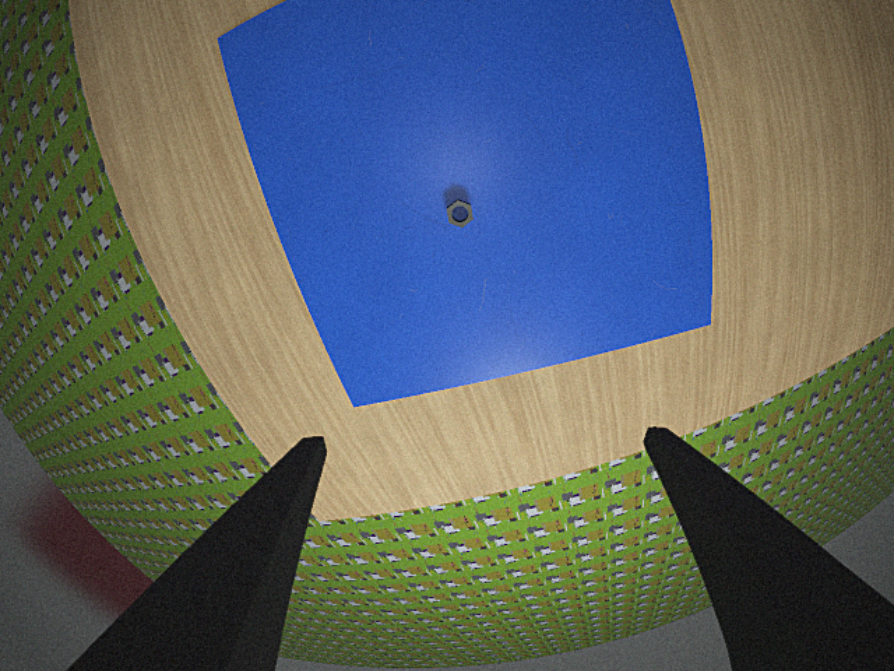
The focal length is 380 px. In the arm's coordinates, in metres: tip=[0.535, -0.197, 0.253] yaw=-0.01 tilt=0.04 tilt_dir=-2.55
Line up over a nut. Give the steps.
Nut: at (460, 221)
Where the gripper would land: (467, 225)
Error right in the picture: about -0.007 m
Error up in the picture: about 0.004 m
Picture right, in the arm's axes = (cos(yaw), sin(yaw)) = (cos(-0.01), sin(-0.01)) = (1.000, -0.010)
Picture up, in the arm's axes = (-sin(yaw), cos(yaw)) = (0.010, 1.000)
Move = error right * picture right + error up * picture up = -0.007 * (1.000, -0.010) + 0.004 * (0.010, 1.000) = (-0.007, 0.004) m
Target = tip + move = (0.535, -0.197) + (-0.007, 0.004) = (0.528, -0.193) m
Distance to move = sqrt((-0.007)^2 + 0.004^2) = 0.008 m
Already lined up (within 0.02 m)? 0.008 < 0.02, so yes
